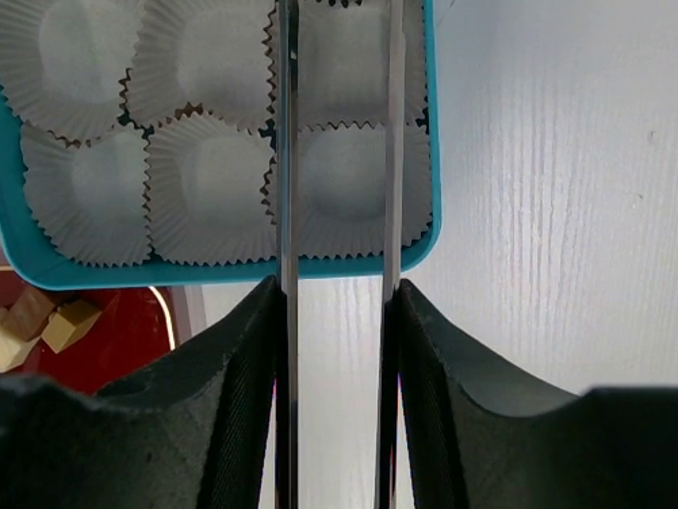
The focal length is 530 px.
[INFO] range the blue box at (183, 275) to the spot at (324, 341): 0.092m
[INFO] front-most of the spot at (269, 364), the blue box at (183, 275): the spot at (269, 364)
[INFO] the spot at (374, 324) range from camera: 0.284m
